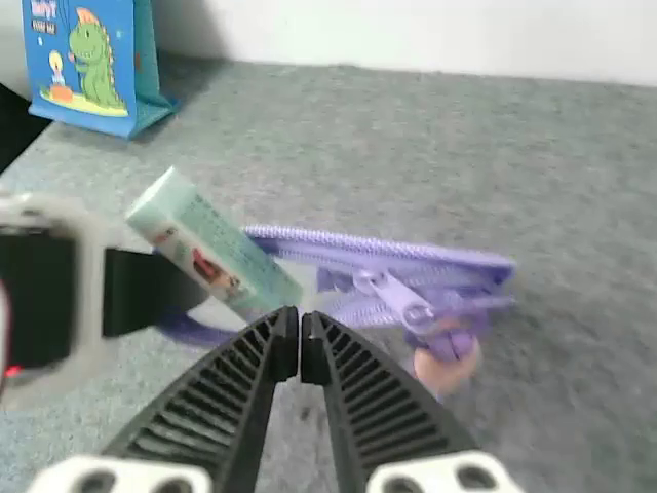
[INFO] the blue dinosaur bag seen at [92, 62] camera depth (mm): 530
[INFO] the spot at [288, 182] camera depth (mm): 468
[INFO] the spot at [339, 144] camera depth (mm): 482
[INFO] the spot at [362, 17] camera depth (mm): 472
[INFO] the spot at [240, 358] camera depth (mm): 108
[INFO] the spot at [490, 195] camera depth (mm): 392
